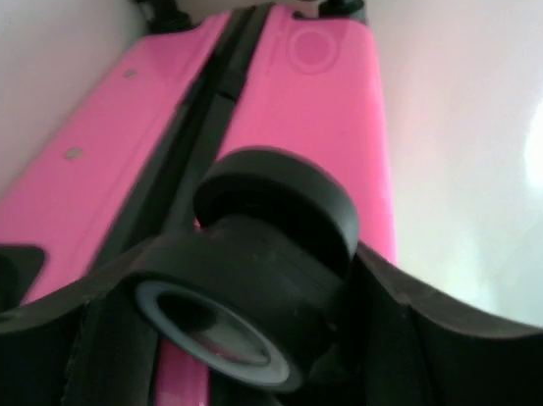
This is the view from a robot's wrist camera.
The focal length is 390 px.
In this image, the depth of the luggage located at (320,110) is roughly 24.1 centimetres.
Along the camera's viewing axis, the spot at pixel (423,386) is 6.8 centimetres out.
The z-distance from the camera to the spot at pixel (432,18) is 39.2 centimetres.
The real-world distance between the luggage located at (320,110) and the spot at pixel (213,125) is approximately 6.7 centimetres.
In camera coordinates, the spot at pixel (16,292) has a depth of 17.2 centimetres.
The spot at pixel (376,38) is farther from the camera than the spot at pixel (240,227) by 31.2 centimetres.
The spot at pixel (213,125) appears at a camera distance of 23.8 centimetres.
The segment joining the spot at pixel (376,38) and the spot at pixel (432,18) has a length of 5.8 centimetres.
